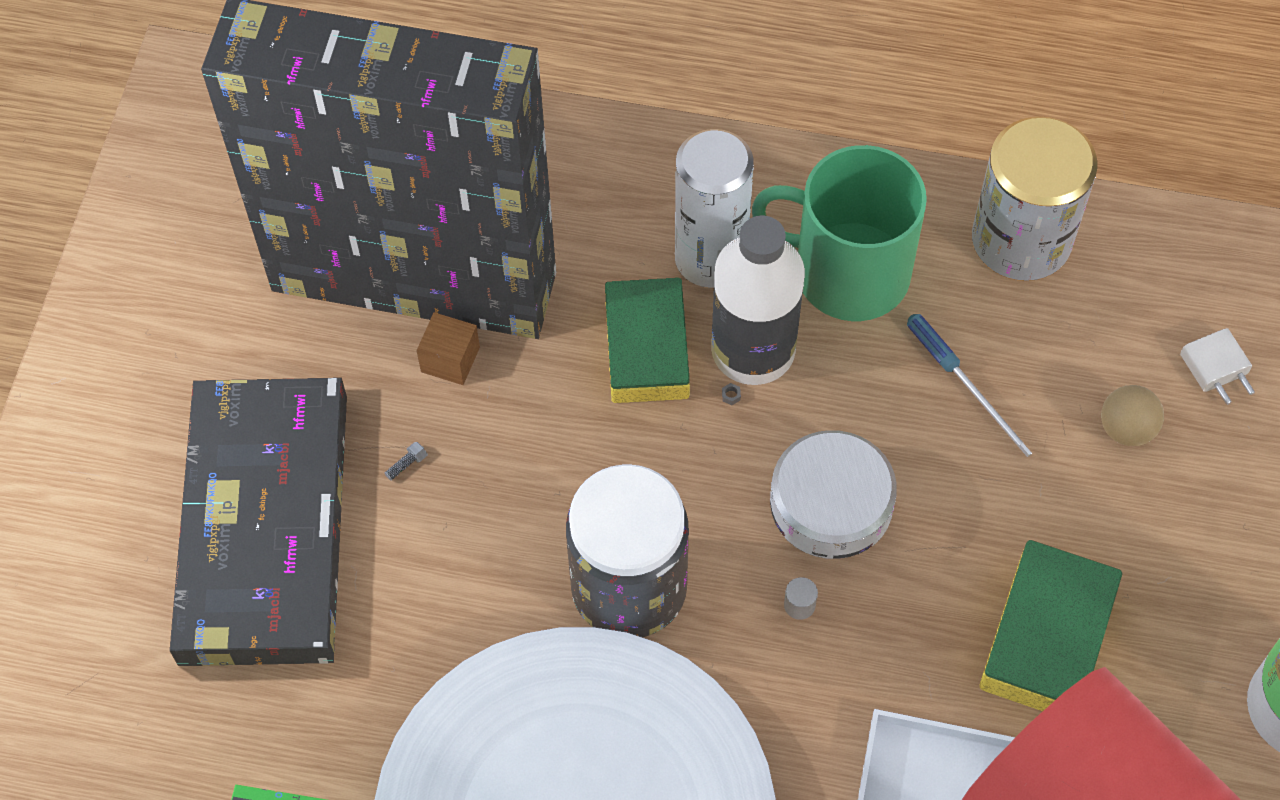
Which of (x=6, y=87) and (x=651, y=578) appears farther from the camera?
(x=6, y=87)

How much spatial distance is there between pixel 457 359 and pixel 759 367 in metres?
0.212

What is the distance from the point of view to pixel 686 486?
1.500m

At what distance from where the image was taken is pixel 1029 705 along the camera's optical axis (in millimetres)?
1420

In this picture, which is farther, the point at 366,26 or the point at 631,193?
the point at 631,193

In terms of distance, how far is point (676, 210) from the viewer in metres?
1.513

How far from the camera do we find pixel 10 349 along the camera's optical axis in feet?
7.942

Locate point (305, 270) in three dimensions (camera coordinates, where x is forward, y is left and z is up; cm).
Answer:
(153.5, 23.9, 9.2)

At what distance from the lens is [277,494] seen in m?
1.466

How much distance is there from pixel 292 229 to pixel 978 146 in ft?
4.075

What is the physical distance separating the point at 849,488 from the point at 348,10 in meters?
1.384

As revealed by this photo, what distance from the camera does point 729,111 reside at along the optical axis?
256.1 centimetres

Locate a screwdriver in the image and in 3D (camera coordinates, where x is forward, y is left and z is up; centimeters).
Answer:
[953,366], at (153.0, -22.3, 2.4)

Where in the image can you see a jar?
[628, 550]

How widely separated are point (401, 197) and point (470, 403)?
18.1 cm

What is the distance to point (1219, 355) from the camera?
1526 millimetres

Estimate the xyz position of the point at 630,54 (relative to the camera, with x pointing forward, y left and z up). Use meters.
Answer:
(2.600, 0.011, 0.418)

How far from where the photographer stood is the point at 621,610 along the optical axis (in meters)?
1.397

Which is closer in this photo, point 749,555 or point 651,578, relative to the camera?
point 651,578
